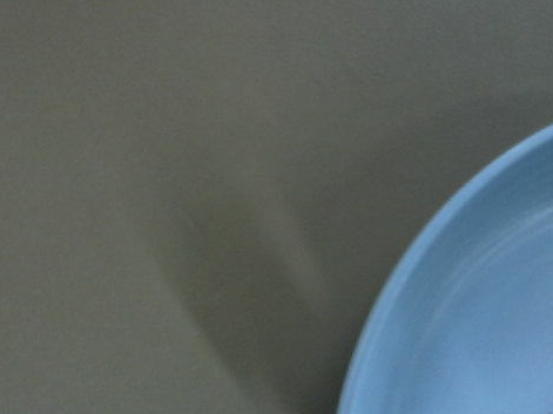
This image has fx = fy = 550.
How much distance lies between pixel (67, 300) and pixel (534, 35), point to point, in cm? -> 15.2 cm
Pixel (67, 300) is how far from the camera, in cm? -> 14.8 cm
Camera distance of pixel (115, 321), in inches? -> 5.9 in
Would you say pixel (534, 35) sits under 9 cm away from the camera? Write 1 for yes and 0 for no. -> 0
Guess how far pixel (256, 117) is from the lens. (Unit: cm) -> 15.0 cm
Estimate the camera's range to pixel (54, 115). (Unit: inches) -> 5.7 in
